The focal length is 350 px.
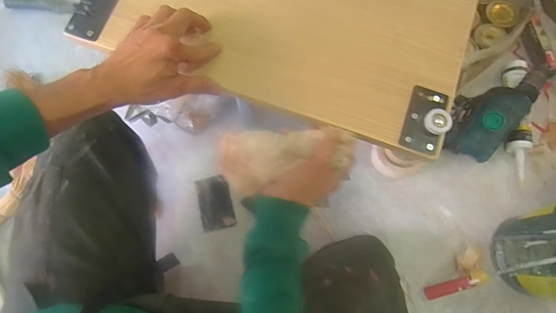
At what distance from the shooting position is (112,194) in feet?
1.732

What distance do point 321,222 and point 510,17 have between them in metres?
0.624

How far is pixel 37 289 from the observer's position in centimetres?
45.1

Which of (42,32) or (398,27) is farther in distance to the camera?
(42,32)

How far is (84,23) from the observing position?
1.518 ft

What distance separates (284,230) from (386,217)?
0.434 metres

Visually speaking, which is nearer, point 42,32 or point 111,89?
point 111,89

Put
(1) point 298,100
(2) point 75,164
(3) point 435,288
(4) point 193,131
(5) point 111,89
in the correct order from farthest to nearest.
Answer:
1. (4) point 193,131
2. (3) point 435,288
3. (2) point 75,164
4. (1) point 298,100
5. (5) point 111,89

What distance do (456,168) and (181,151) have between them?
630 mm

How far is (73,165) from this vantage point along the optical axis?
20.39 inches

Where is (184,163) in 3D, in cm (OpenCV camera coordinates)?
(-21.6, 1.7, 79.8)

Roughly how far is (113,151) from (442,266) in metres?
0.670

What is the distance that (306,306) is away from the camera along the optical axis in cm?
52.9

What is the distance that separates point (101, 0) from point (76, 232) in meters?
0.319

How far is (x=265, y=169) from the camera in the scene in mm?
432

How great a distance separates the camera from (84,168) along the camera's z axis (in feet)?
1.709

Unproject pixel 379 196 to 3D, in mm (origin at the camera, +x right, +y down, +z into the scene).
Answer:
(224, 88, 767)

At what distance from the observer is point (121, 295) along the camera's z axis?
47.1 cm

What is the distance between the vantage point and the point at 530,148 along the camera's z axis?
772 millimetres

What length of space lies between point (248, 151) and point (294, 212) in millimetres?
106

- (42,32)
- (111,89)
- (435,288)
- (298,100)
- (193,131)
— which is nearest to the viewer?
(111,89)

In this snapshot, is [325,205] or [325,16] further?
[325,205]

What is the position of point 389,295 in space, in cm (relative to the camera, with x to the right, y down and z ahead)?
(18.0, 22.5, 55.9)
